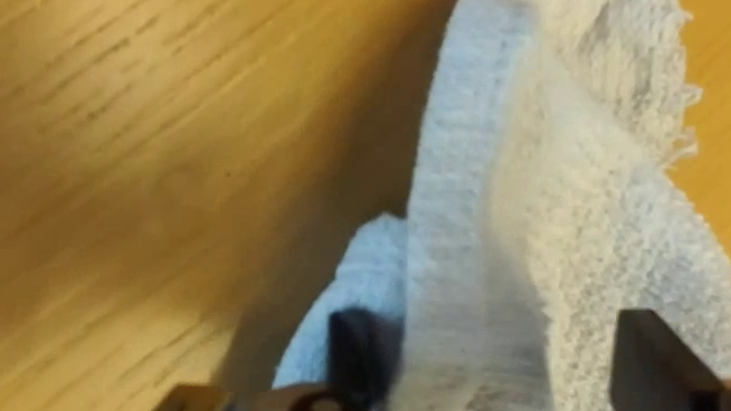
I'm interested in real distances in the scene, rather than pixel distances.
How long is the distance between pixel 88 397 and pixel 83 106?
0.056 m

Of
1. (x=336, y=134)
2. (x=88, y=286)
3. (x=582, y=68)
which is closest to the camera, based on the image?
(x=88, y=286)

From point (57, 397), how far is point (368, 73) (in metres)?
0.090

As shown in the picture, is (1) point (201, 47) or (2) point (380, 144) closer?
(1) point (201, 47)

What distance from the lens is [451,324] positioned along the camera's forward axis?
16.4 centimetres

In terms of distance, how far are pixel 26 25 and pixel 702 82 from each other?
17.9 cm

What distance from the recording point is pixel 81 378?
0.156 metres

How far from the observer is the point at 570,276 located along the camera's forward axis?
179mm

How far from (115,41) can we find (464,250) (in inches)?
2.98

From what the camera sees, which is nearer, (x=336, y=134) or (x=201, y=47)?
(x=201, y=47)

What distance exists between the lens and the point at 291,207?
0.173m

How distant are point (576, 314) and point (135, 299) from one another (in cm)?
9.4

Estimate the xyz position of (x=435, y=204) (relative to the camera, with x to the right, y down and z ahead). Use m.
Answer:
(0.014, 0.000, 0.164)

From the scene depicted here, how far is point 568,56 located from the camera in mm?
194

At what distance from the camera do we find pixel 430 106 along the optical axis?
168 millimetres

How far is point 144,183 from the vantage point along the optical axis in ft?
0.506

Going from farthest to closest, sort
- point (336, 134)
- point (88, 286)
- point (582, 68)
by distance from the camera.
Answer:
point (582, 68) > point (336, 134) > point (88, 286)

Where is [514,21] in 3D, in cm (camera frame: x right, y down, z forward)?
(3.0, -3.7, 17.2)

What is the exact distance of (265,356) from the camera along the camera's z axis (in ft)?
0.583

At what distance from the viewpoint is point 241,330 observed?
0.173m

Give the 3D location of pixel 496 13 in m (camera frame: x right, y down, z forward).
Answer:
(0.027, -0.039, 0.173)

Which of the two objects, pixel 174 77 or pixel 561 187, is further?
pixel 561 187

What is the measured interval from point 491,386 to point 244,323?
5.5cm
